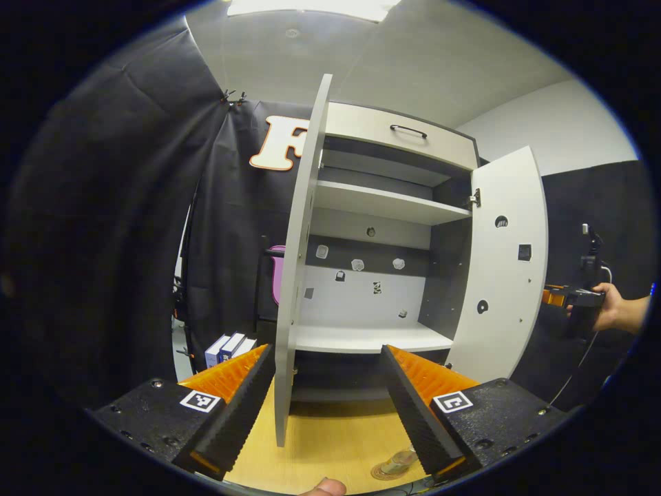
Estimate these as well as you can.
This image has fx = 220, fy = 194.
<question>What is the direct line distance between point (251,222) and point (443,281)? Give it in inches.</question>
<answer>28.4</answer>
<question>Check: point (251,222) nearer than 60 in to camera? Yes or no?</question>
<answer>Yes</answer>
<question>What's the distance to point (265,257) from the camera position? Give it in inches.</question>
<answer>31.2</answer>
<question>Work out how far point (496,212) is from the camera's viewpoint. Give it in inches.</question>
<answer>17.3</answer>
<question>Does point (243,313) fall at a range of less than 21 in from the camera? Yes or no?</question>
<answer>No</answer>
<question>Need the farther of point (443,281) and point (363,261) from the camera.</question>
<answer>point (363,261)</answer>
